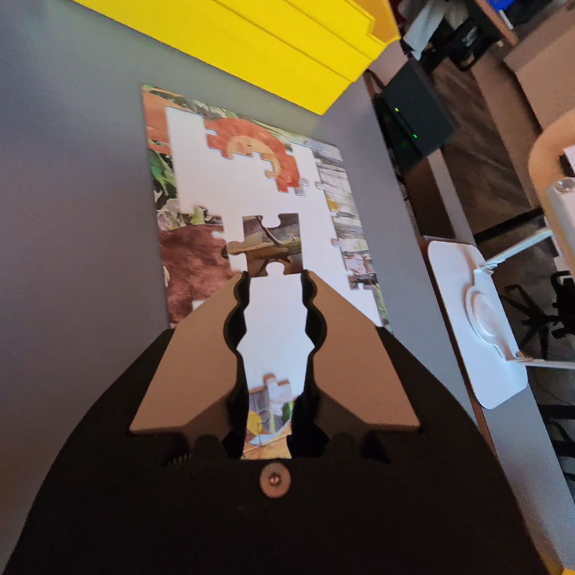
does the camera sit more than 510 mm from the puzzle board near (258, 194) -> No.
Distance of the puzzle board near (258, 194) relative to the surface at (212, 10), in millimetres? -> 144 mm.
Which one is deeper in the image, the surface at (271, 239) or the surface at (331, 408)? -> The surface at (271, 239).
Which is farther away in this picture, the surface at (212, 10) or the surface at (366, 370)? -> The surface at (212, 10).
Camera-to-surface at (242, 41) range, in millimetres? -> 246 mm.
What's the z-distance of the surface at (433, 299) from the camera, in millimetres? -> 340 mm.
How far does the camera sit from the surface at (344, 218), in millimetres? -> 295 mm.
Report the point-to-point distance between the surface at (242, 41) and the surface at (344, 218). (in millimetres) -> 186 mm.
